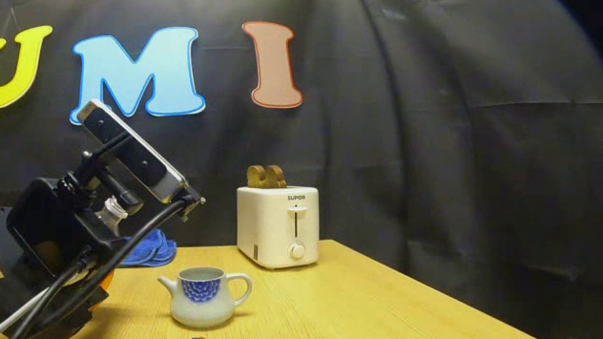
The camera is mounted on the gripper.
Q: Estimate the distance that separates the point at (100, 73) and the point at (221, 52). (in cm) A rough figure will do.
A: roughly 33cm
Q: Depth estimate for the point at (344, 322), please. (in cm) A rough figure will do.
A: roughly 34cm
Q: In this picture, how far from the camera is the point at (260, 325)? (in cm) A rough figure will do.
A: roughly 32cm
